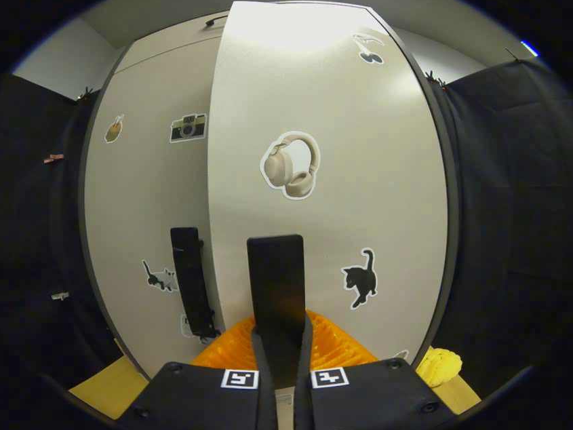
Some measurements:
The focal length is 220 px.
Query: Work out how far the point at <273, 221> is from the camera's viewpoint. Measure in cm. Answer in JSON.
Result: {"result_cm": 14.8}
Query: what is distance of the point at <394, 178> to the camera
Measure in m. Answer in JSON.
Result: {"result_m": 0.182}
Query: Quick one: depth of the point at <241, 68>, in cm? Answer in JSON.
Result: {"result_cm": 13.6}
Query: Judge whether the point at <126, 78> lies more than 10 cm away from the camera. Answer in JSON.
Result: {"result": true}
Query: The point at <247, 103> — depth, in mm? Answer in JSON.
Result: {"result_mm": 140}
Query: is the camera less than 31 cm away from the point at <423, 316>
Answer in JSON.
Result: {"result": true}
